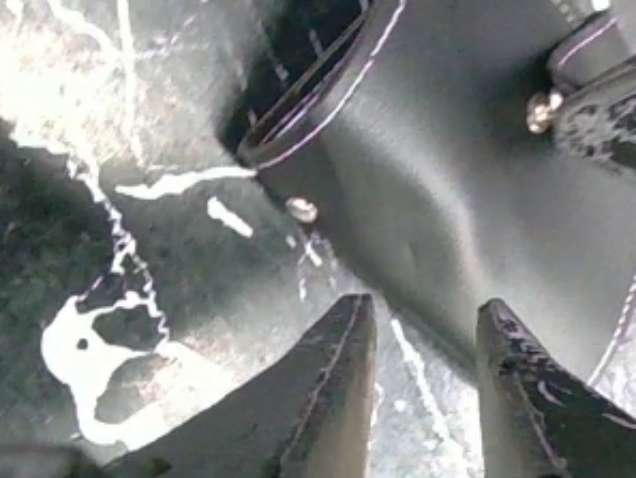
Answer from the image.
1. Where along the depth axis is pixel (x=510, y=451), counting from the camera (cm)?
9 centimeters
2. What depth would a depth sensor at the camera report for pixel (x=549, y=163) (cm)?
18 centimeters
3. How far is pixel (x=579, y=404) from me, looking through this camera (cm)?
9 centimeters
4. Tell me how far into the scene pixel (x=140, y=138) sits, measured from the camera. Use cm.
15 centimeters
